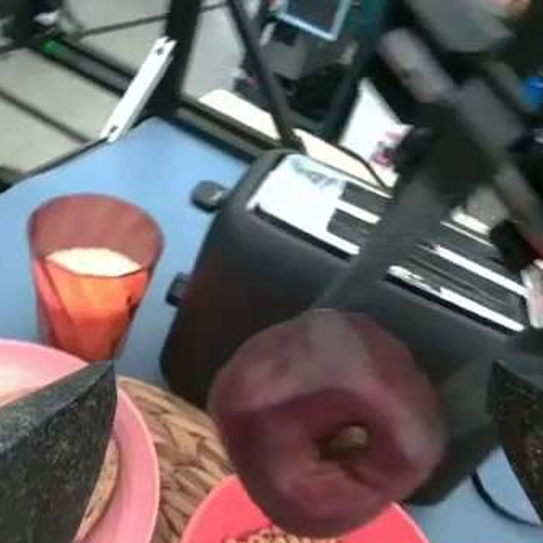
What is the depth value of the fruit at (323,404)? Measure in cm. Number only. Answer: 12.9
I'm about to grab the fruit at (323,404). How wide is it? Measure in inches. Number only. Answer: 2.2
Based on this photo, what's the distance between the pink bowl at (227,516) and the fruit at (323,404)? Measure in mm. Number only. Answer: 198
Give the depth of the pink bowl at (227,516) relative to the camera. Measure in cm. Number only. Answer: 29.7
